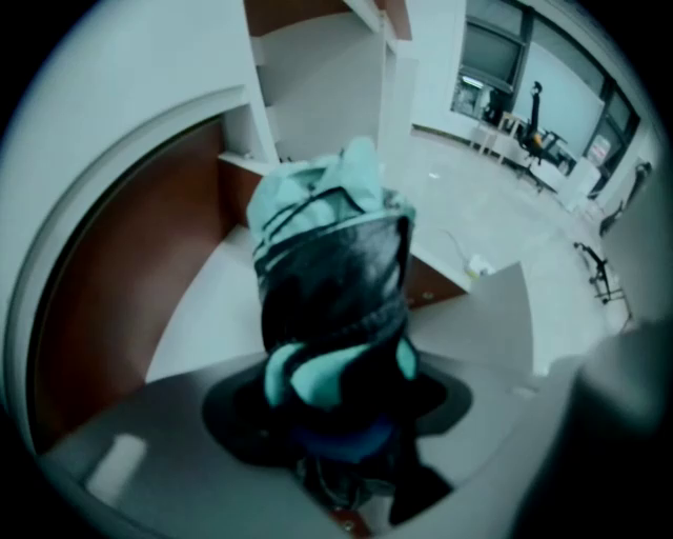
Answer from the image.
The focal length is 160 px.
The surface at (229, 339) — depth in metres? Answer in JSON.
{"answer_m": 0.129}
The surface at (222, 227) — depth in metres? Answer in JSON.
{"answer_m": 0.159}
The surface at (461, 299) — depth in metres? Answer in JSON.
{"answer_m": 0.141}
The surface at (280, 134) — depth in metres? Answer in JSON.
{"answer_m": 0.494}
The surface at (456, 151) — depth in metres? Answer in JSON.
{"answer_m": 1.272}
